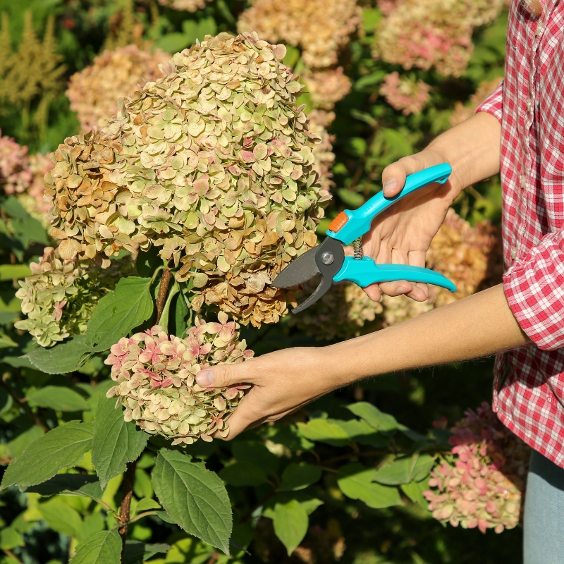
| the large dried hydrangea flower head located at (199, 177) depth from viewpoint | 80.4 cm |
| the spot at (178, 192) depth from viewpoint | 80.1 cm |
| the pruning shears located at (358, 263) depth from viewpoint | 91.1 cm |
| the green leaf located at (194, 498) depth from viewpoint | 89.1 cm |
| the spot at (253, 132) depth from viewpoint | 82.0 cm |
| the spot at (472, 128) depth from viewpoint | 102.7 cm |
